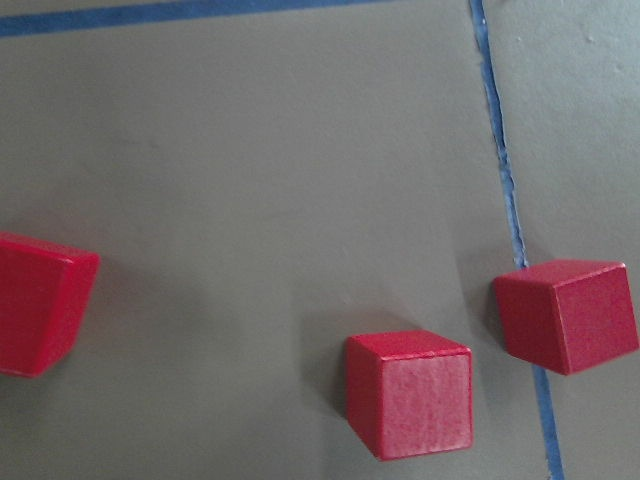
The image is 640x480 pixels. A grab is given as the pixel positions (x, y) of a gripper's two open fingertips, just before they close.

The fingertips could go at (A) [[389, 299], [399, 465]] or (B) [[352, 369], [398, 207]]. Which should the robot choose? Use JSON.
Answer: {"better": "A", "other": "finger_hits_object"}

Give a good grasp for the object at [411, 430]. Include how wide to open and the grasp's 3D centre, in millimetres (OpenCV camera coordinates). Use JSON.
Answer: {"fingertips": [[319, 391], [478, 371]], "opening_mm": 81, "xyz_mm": [40, 68, 228]}

